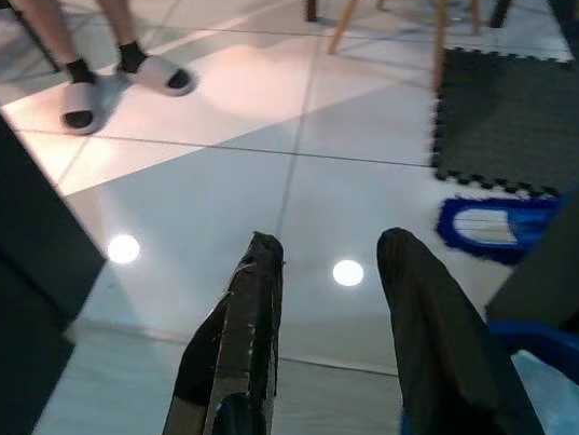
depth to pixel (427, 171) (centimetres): 103.3
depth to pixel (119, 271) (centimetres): 88.9
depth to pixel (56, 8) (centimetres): 104.1
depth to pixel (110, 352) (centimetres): 79.6
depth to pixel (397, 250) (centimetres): 9.6
